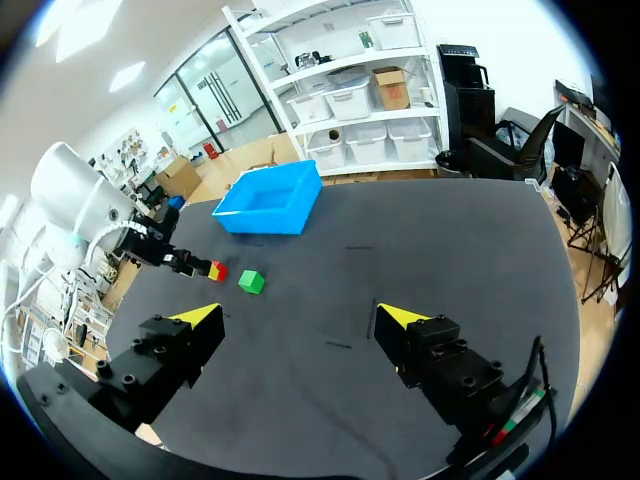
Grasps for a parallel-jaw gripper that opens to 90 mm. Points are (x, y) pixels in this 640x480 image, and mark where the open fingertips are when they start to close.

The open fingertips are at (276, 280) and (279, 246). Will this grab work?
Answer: No

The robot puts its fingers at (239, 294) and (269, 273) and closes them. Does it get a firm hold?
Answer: Yes

